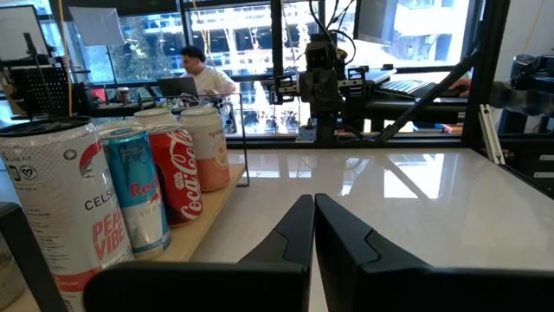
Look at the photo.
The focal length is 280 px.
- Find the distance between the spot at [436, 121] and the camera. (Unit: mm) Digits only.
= 865
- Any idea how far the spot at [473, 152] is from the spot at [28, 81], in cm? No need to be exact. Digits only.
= 318
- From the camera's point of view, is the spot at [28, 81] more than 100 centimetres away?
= Yes
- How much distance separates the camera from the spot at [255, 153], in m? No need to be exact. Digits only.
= 0.75
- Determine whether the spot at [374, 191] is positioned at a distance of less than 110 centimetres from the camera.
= Yes
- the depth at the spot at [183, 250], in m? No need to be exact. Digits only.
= 0.31
